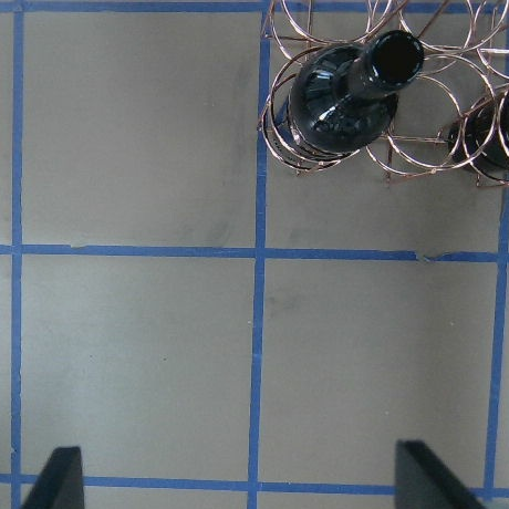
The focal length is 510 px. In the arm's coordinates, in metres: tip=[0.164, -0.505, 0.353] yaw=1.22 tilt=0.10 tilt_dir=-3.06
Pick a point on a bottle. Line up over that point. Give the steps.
Bottle: pixel (343, 99)
Where the gripper would land: (225, 321)
Offset right in the image: about 0.073 m
Offset up in the image: about 0.159 m
Image right, in the arm's axes = (cos(yaw), sin(yaw)) = (cos(1.22), sin(1.22)) = (0.344, 0.939)
Image up, in the arm's axes = (-sin(yaw), cos(yaw)) = (-0.939, 0.344)
Move = offset right * image right + offset up * image up = 0.073 * (0.344, 0.939) + 0.159 * (-0.939, 0.344) = (-0.124, 0.123) m
New position = tip + move = (0.164, -0.505) + (-0.124, 0.123) = (0.040, -0.382) m
Distance to move = sqrt((-0.124)^2 + 0.123^2) = 0.175 m
Lined up before moving (within 0.02 m)? 0.175 >= 0.02, so no
